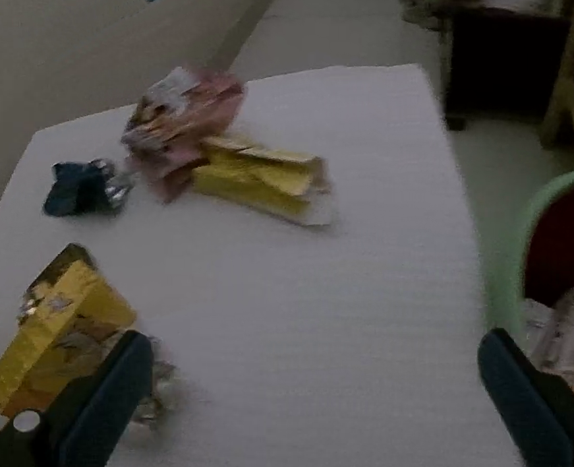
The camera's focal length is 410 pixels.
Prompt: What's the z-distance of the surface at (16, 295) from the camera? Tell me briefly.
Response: Maybe 35.0 cm.

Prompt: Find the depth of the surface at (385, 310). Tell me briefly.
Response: The camera is 27.6 cm from the surface at (385, 310).

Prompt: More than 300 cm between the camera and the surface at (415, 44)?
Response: No.

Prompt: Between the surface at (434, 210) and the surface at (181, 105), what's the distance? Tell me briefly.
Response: They're about 24.4 cm apart.

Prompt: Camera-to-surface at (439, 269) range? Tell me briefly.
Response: Somewhere near 28.4 cm.

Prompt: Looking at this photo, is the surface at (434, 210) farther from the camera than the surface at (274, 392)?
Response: Yes.

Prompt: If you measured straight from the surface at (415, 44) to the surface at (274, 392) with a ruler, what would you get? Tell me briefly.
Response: The distance is about 128.5 cm.

